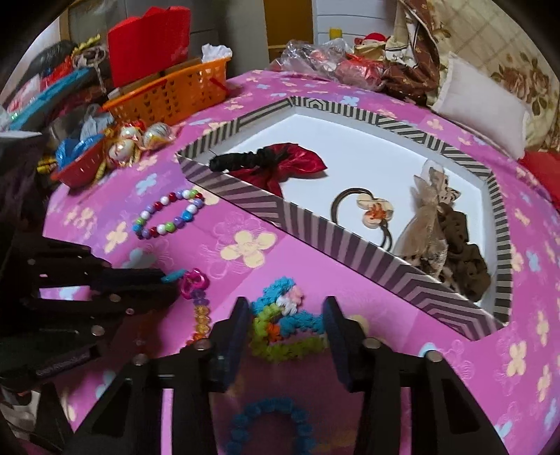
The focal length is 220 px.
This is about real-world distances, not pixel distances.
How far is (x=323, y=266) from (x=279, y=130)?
230mm

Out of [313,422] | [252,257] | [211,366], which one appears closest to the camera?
[211,366]

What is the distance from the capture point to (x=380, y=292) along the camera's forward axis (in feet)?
0.446

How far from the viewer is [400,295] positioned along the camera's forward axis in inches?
5.06

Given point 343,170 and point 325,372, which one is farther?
point 343,170

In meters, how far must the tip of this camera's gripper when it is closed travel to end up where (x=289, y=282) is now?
0.018

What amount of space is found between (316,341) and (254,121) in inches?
11.13

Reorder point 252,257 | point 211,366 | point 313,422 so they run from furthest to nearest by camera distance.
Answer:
point 252,257, point 313,422, point 211,366

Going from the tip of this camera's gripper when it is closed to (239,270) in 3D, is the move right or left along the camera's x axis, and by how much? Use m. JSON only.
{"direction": "left", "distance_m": 0.032}

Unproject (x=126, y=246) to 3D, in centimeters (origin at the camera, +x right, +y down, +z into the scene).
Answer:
(-15.7, -0.2, 17.8)

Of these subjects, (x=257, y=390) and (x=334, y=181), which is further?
(x=334, y=181)

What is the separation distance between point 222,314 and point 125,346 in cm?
8.7

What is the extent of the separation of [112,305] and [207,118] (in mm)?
404

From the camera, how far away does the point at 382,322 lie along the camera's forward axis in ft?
0.406

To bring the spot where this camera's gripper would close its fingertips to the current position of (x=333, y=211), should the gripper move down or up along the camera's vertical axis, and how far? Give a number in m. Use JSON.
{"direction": "up", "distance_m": 0.068}

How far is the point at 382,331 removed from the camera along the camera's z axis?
0.120 meters

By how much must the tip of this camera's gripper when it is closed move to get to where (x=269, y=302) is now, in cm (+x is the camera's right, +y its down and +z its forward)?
(-0.9, -0.4, -0.2)

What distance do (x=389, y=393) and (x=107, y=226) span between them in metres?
0.296

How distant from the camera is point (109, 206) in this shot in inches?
8.80

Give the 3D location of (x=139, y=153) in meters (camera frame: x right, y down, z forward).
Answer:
(-0.245, -0.164, 0.287)

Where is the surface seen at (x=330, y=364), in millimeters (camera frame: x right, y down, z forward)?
(29, 68, 112)

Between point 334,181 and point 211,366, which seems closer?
point 211,366

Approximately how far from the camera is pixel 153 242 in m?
0.177

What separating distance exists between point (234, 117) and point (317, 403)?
1.420 feet

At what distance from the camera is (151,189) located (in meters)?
0.230

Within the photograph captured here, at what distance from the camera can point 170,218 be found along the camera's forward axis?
19.3 cm

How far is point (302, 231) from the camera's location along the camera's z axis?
151 millimetres
